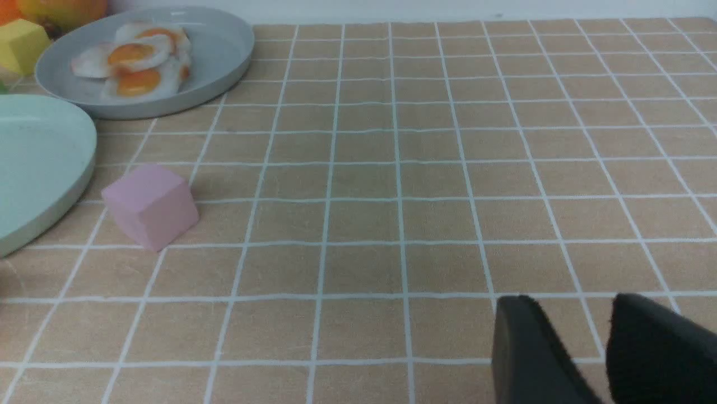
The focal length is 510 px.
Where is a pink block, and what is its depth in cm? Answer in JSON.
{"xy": [150, 204], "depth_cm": 29.3}
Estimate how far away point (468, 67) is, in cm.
46.7
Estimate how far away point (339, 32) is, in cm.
52.8
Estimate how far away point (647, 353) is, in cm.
9.4
